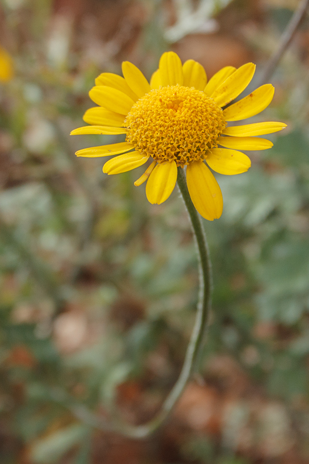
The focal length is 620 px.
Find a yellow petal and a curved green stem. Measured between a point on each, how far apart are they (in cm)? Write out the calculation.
Yellow petal: at (254, 129), depth ≈ 10.3 cm
Curved green stem: at (192, 345), depth ≈ 11.8 cm
Offset across the image ≈ 3.9 cm
Depth offset = 11.8 - 10.3 = 1.5 cm
Distance = √(offset across the image² + depth offset²) = √(3.9² + 1.5²) = 4.2 cm
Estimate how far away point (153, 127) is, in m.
0.11
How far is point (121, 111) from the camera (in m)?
0.11
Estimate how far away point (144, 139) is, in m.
0.11
